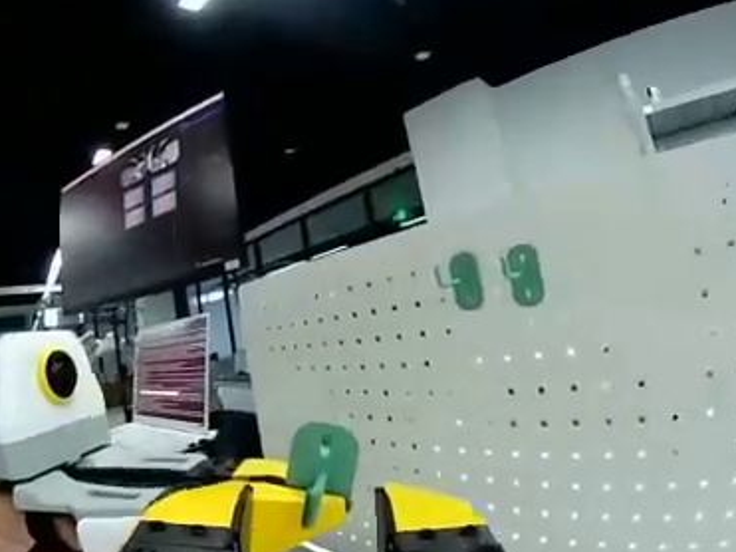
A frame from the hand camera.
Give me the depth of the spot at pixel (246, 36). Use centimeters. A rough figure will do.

Somewhere near 216 cm.

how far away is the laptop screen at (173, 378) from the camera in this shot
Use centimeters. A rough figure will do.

Its depth is about 82 cm.

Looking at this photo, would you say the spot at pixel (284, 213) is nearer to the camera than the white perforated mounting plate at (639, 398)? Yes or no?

No.

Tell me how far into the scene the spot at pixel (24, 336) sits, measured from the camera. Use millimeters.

Somewhere near 139 mm.

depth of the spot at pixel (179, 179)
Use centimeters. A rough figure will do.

I'd say 74 cm.

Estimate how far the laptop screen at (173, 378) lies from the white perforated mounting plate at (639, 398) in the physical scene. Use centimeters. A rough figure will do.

I'd say 86 cm.

